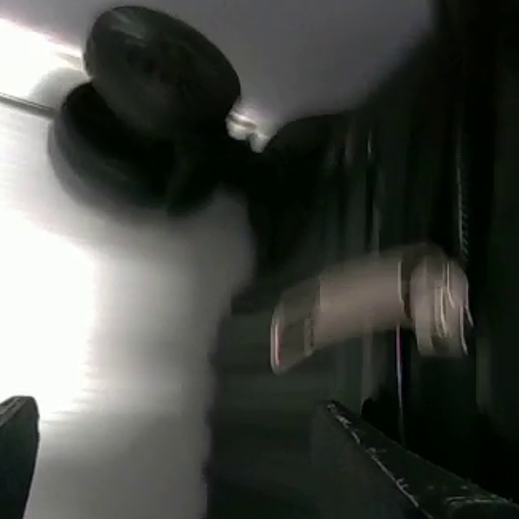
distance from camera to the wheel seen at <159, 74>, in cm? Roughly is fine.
20 cm.
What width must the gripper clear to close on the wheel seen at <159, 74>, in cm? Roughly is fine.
5 cm.
